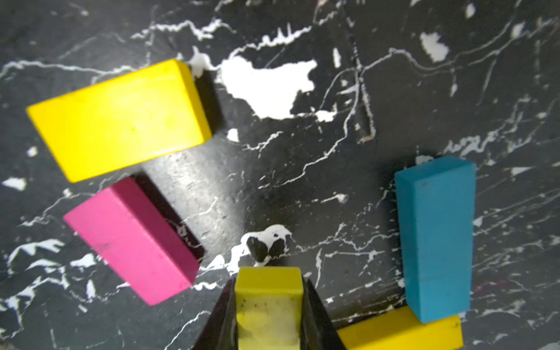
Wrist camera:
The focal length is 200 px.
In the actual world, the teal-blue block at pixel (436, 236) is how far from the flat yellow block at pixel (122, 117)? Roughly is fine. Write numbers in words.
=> fifteen centimetres
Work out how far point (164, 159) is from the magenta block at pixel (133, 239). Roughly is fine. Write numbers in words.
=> four centimetres
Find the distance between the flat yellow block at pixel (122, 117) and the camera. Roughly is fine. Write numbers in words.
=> eight centimetres
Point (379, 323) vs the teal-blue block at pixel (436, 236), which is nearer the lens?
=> the teal-blue block at pixel (436, 236)
